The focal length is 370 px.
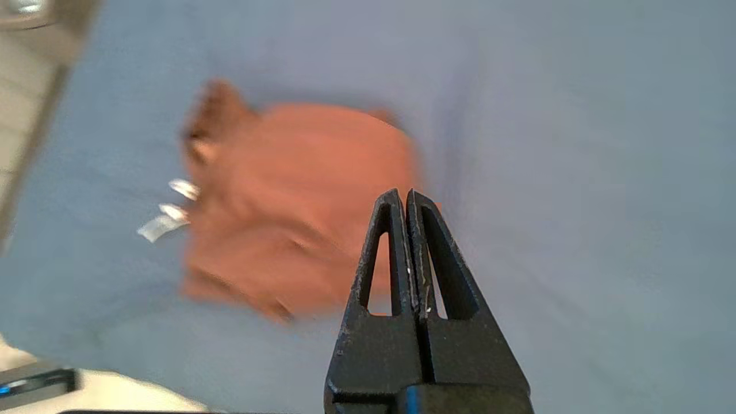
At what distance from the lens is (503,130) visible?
42.7 centimetres

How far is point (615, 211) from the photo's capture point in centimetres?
38.9

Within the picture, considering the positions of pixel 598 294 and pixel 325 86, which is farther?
pixel 325 86

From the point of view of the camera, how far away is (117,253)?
18.55 inches

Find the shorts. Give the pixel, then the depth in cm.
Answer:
(299, 207), 38.2 cm

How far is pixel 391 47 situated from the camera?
0.471m

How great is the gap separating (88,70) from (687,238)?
78.7 cm

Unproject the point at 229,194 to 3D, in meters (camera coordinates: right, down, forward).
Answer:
(-0.146, -0.015, 0.384)

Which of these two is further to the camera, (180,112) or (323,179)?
(180,112)

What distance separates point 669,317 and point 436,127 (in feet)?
1.011

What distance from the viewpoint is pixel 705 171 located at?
382 mm

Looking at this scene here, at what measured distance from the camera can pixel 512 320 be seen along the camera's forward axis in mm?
385

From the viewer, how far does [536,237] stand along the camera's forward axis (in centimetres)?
39.8

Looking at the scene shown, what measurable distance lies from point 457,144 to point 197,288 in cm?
33.7

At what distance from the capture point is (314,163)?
401 mm

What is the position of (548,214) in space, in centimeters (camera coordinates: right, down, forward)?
(19.5, 0.7, 40.0)

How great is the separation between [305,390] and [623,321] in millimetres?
340
